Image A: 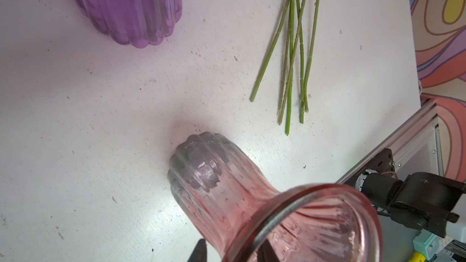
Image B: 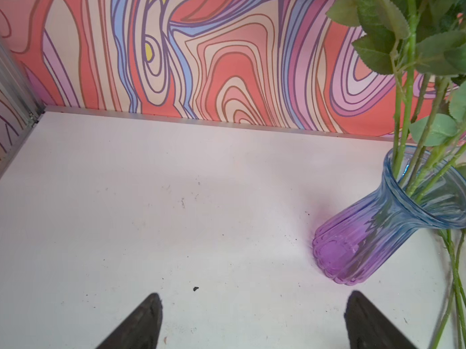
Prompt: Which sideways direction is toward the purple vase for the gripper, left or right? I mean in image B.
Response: right

